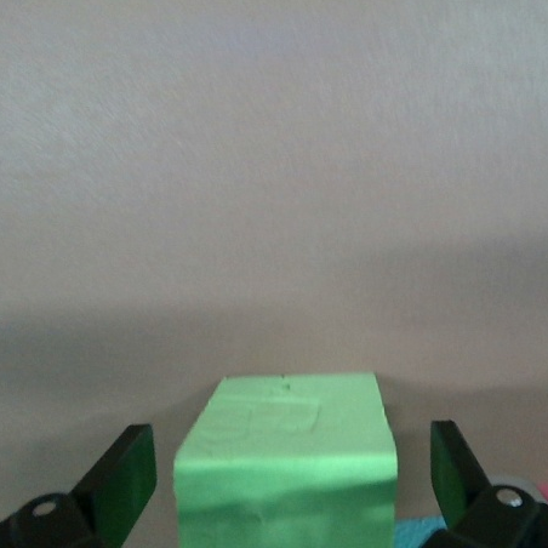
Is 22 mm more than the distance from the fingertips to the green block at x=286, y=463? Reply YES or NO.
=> NO
